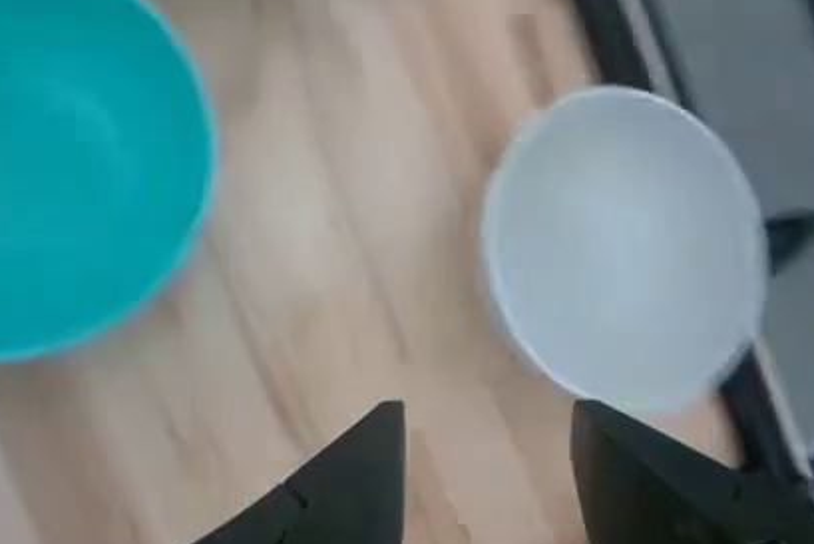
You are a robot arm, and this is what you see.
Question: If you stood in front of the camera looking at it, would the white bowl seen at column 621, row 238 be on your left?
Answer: Yes.

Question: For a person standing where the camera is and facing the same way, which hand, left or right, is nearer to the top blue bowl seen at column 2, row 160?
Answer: Left.

